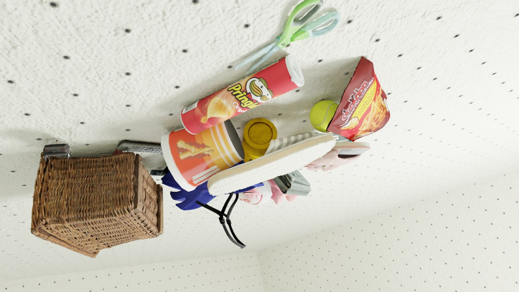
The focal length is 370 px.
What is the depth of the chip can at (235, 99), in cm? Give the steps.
Opposite edges: (183, 126), (300, 68)
True size parallel to the image plane ≈ 21.5 cm
Apparent size = √((300 - 183)² + (126 - 68)²) = 131 px
Depth = focal length · true size / apparent size = 370 · 21.5 / 131 = 60.7 cm
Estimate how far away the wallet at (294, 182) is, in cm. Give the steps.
Opposite edges: (275, 182), (309, 182)
True size parallel to the image plane ≈ 9.9 cm
Apparent size = 309 - 275 = 34 px
Depth = focal length · true size / apparent size = 370 · 9.9 / 34 = 107.7 cm
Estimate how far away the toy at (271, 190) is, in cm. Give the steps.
Opposite edges: (238, 197), (296, 196)
True size parallel to the image plane ≈ 17.5 cm
Apparent size = √((296 - 238)² + (197 - 196)²) = 58 px
Depth = focal length · true size / apparent size = 370 · 17.5 / 58 = 111.6 cm
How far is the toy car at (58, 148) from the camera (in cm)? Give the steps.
Opposite edges: (43, 150), (70, 150)
True size parallel to the image plane ≈ 4.8 cm
Apparent size = 70 - 43 = 27 px
Depth = focal length · true size / apparent size = 370 · 4.8 / 27 = 65.8 cm
